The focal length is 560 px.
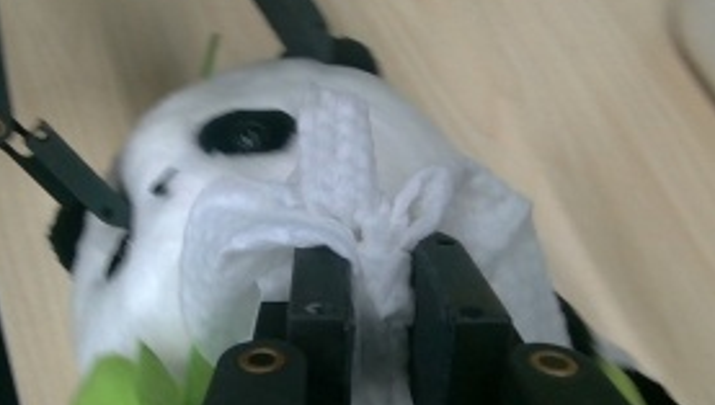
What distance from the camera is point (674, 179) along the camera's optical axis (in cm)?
25.0

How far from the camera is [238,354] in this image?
0.228 ft

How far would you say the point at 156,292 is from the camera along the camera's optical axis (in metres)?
0.130

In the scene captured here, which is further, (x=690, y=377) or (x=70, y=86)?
(x=70, y=86)

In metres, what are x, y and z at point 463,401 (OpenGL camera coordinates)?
(0.014, -0.027, -0.075)

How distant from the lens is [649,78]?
0.267 metres

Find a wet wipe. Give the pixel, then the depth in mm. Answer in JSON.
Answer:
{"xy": [339, 212], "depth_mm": 98}

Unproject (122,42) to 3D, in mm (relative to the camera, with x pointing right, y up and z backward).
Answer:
(-119, 81, -280)

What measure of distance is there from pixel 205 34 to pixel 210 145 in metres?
0.158

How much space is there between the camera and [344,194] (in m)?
0.099

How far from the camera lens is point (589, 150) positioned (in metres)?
0.256

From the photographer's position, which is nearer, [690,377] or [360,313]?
[360,313]

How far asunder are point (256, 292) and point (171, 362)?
2.8 cm

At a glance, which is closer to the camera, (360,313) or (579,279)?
(360,313)

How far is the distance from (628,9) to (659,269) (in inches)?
4.96

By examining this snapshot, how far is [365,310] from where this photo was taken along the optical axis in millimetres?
93

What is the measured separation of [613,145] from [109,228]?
211 millimetres

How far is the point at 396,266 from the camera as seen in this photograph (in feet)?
0.316
